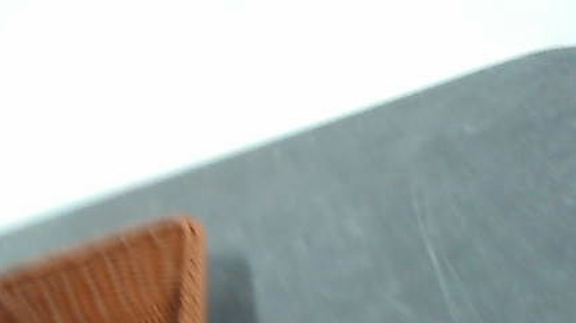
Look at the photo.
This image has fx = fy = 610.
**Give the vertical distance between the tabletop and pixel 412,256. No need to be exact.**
approx. 0.00 meters

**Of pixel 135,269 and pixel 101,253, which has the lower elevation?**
pixel 135,269

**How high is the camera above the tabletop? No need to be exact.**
approx. 0.25 meters

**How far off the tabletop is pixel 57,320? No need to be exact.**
approx. 0.03 meters

